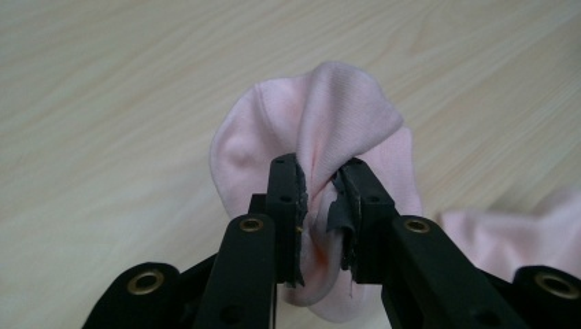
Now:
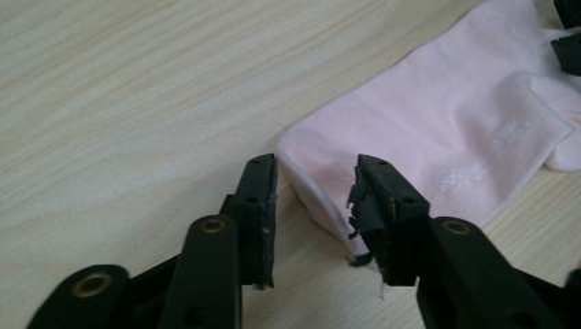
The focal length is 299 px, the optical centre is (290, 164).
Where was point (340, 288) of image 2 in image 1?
hidden
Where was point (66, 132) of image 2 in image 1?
[110, 165]
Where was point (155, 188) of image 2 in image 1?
[166, 197]
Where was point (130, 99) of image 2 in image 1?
[151, 143]
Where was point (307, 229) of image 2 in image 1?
hidden
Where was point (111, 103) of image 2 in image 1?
[139, 146]
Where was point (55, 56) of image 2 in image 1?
[105, 119]
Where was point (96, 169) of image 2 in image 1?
[128, 186]
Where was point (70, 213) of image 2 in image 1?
[112, 214]
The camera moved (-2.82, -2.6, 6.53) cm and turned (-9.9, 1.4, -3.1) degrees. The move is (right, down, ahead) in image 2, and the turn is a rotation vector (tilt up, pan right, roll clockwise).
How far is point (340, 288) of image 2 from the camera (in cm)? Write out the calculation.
Match in image 1: hidden, so can't triangulate
Depth ≈ 12.0 cm
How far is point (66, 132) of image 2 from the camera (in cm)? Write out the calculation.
Match in image 1: (110, 165)
Lens distortion: small
With the camera's turn undone = (110, 165) rotated by (9.9, -1.4, 3.1) degrees = (98, 102)
Shift in x = 98 − 66 = 32 px
Pixels from centre = 98 − 290 = -192 px
Depth = (focal length × move right − pixels from centre × move ahead) ÷ shift = (299 × (-2.82) − (-192) × 6.53) ÷ 32 = (-843.18 − (-1253.76)) ÷ 32 = 410.58 ÷ 32 = 12.8 cm
